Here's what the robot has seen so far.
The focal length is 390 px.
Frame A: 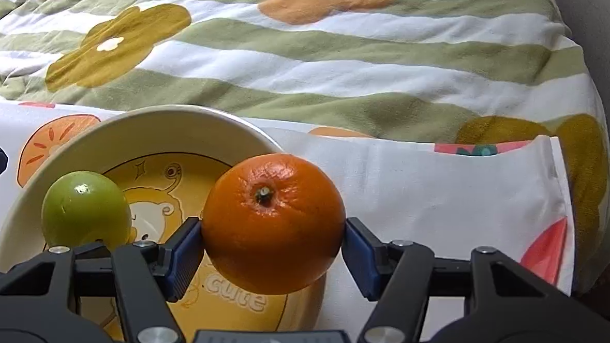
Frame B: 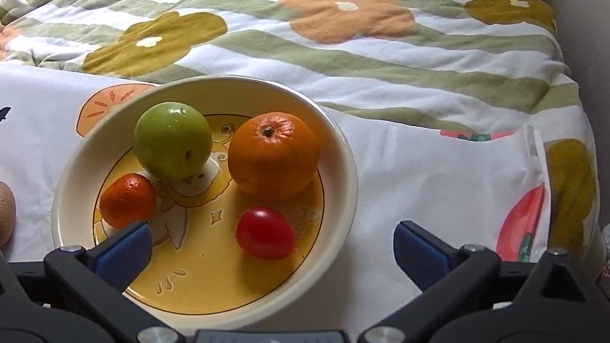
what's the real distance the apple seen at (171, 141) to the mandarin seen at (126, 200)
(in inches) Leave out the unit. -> 1.9
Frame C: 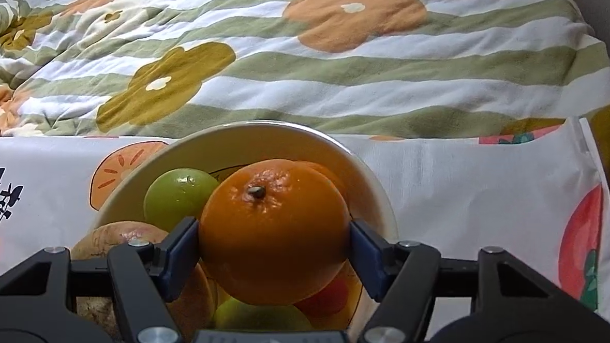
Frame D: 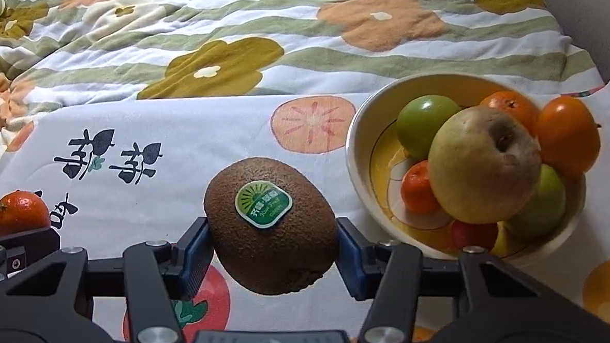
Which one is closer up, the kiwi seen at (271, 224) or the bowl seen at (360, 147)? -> kiwi
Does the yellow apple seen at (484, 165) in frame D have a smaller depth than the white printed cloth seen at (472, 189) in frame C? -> Yes.
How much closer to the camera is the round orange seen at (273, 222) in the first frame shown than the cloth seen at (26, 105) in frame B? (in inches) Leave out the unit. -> 9.8
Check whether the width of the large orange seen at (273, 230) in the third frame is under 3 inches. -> Yes.
